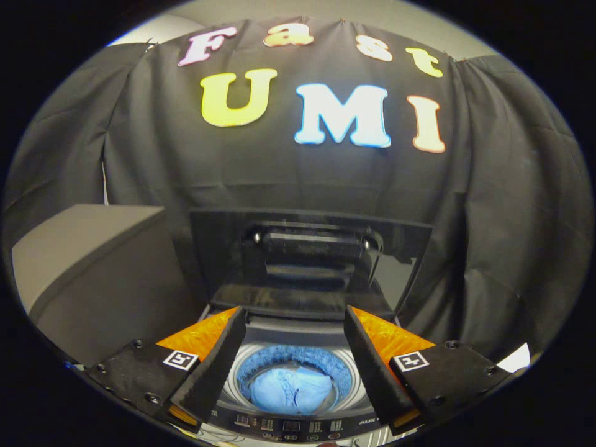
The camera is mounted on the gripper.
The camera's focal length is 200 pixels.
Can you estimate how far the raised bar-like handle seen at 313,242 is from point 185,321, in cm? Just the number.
34.4
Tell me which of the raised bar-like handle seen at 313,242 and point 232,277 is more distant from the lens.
point 232,277
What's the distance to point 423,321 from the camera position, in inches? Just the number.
31.9
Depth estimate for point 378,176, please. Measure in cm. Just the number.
69.5
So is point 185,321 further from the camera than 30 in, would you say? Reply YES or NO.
NO.
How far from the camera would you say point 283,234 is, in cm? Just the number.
26.0
